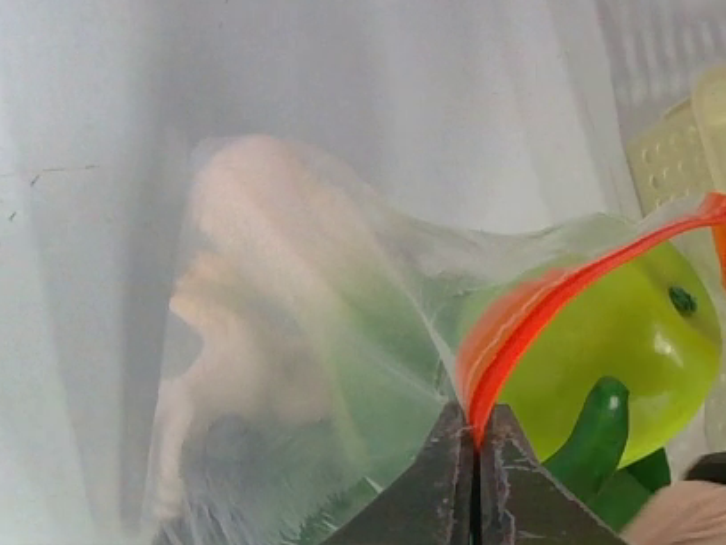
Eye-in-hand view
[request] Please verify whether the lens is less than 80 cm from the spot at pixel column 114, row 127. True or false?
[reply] true
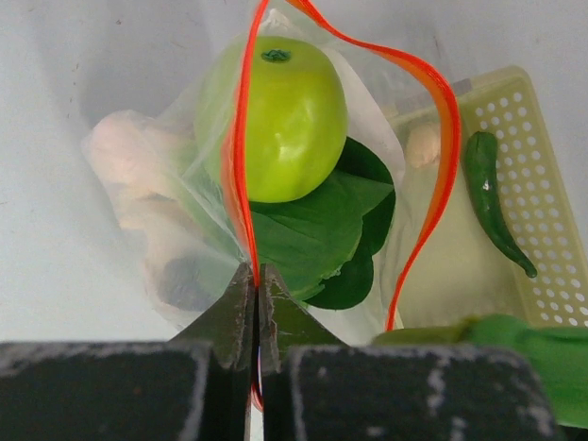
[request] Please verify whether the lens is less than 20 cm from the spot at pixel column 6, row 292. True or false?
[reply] false
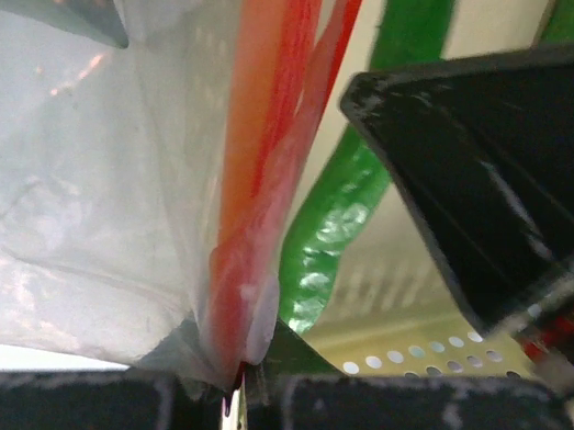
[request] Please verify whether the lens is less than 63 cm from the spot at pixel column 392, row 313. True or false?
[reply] true
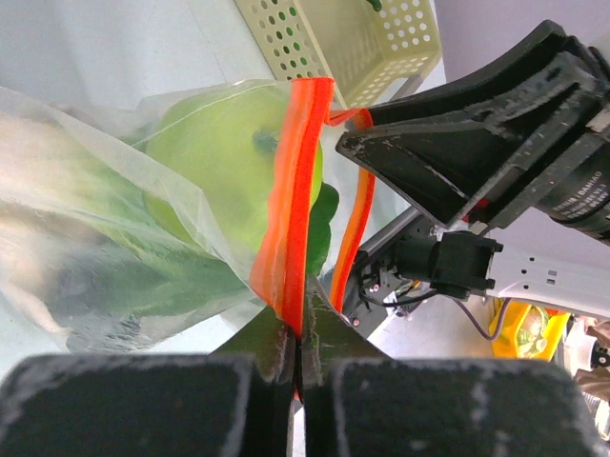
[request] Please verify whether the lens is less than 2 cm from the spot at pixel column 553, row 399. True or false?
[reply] false
